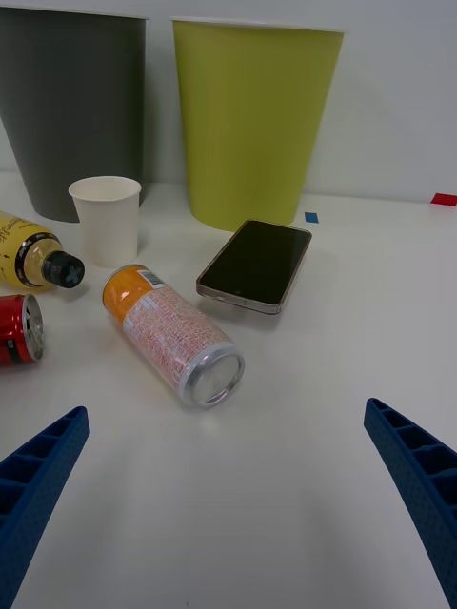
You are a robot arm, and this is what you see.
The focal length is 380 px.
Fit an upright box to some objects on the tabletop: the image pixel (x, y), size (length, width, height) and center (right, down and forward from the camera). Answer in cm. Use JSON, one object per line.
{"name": "orange and white can", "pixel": [203, 365], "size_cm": [12.9, 4.8, 5.3], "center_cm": [-5.0, 2.5, 28.9]}

